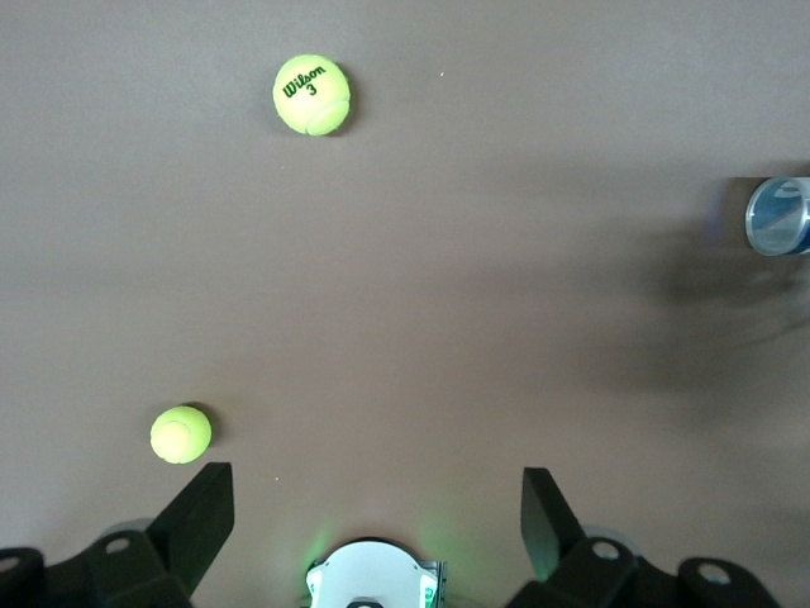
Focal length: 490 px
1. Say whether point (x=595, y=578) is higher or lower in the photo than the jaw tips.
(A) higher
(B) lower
B
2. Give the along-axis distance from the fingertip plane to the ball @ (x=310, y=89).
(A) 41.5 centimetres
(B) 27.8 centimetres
B
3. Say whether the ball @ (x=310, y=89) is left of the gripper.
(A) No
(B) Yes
B
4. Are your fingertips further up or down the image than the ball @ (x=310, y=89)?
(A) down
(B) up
A
